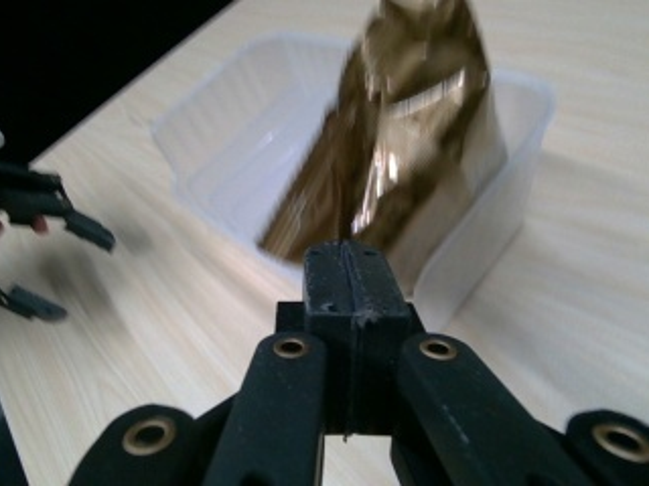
### Judging from the image, how far is the surface at [157, 246] from the surface at [289, 86]? No need to be exact.
about 17 centimeters

### What's the z-distance of the surface at [339, 33] from the camera? No need to be exact.
about 46 centimeters

### the depth at the surface at [238, 207]? No need to be exact.
about 35 centimeters

### is the surface at [579, 268] further away than 10 centimeters from cam
True or false?
true

### What is the Euclidean distance between the surface at [579, 268] and the surface at [579, 116]? No need to be exact.
about 12 centimeters

### Could you tell me how far apart the surface at [187, 144] and the surface at [339, 33] really are? No need to be exact.
about 23 centimeters

### What is the distance between the camera and the surface at [289, 86]? No need to be exact.
about 36 centimeters

### The surface at [579, 116] and the surface at [157, 246]: which of them is farther from the lens?
the surface at [157, 246]

